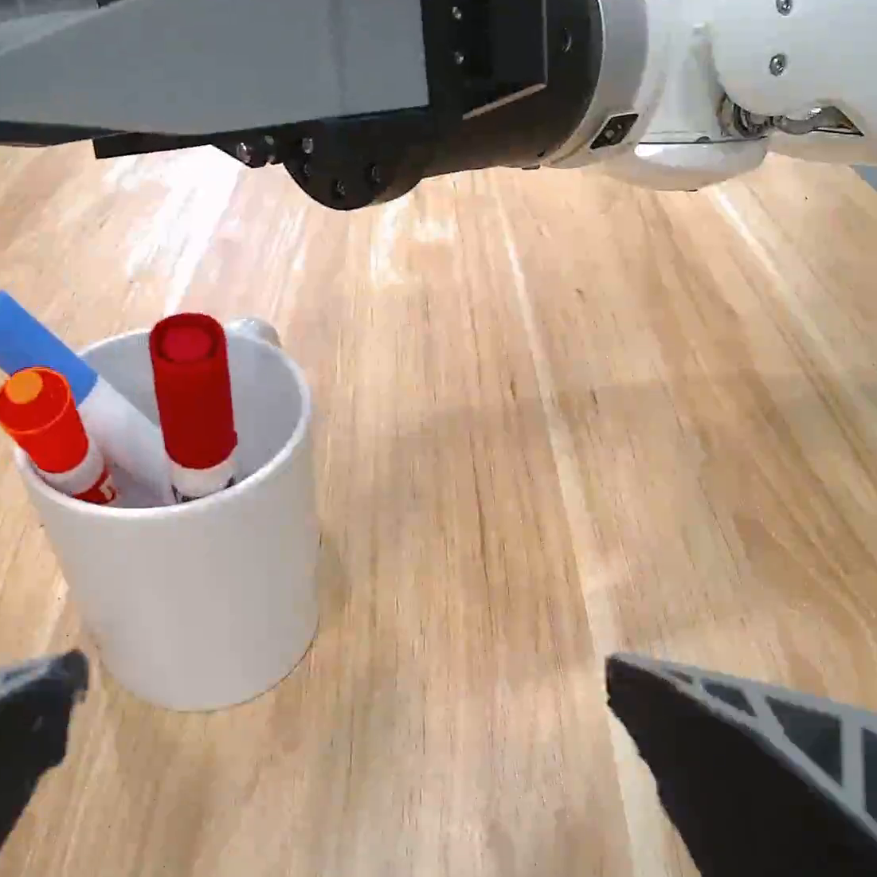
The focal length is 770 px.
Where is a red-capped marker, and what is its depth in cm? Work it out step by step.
Position in the image: (189, 391)
Endpoints: (157, 409), (233, 399)
Size in the image = sqrt((233 - 157)^2 + (409 - 399)^2) = 77 px
Real size ≈ 1.7 cm
Distance from the camera = focal length * real size / size in the image = 770 * 1.7 / 77 = 17.0 cm
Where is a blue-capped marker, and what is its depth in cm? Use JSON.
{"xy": [34, 350], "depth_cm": 18.5}
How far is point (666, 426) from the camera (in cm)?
35.6
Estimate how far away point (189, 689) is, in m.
0.24
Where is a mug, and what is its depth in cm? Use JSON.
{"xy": [189, 552], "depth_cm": 19.7}
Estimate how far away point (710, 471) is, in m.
0.33
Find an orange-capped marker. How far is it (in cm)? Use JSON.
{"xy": [41, 420], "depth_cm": 17.1}
